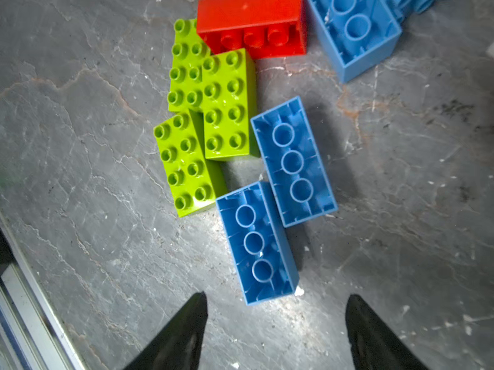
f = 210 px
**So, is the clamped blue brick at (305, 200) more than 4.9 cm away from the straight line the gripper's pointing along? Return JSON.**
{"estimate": false}

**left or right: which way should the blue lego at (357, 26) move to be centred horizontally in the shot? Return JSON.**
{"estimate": "left"}

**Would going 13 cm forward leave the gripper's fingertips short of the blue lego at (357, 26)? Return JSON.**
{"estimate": false}

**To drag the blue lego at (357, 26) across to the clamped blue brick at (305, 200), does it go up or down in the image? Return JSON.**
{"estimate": "down"}

